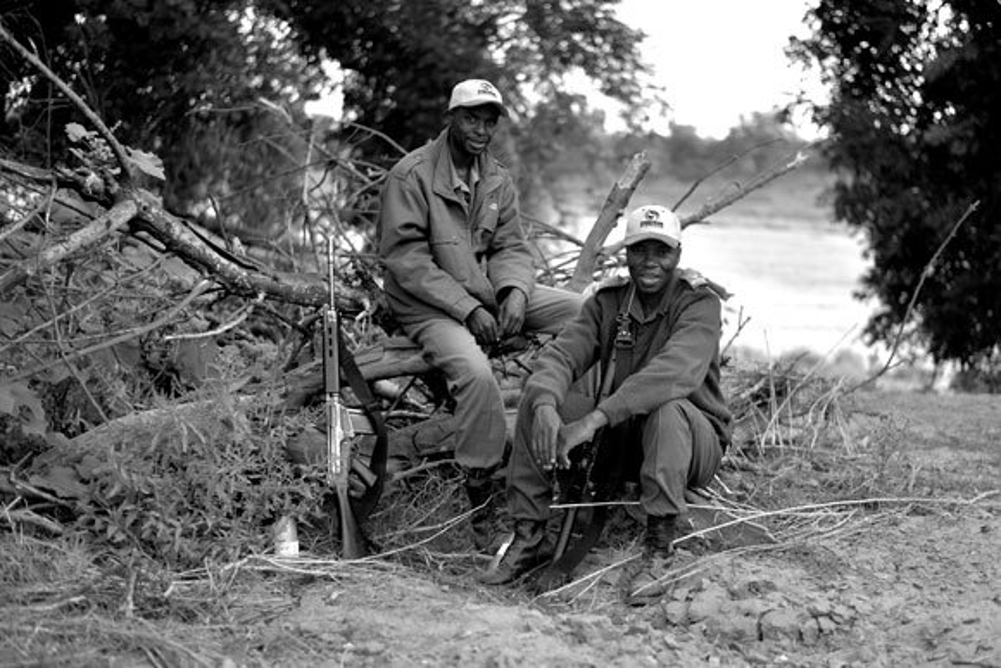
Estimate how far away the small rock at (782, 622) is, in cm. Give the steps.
Edges: (759, 623), (801, 623)
Actual size ≈ 14.1 cm
Size in the image = 801 − 759 = 42 px
Focal length ≈ 1370 px
Depth = focal length × actual size / size in the image = 1370 × 14.1 / 42 = 459.9 cm
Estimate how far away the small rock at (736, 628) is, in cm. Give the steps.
Edges: (706, 628), (759, 628)
Actual size ≈ 17.5 cm
Size in the image = 759 − 706 = 53 px
Depth = focal length × actual size / size in the image = 1370 × 17.5 / 53 = 452.4 cm
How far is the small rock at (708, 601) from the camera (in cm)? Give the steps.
Edges: (688, 617), (726, 592)
Actual size ≈ 15.6 cm
Size in the image = √((726 − 688)² + (617 − 592)²) = 45 px
Depth = focal length × actual size / size in the image = 1370 × 15.6 / 45 = 474.9 cm
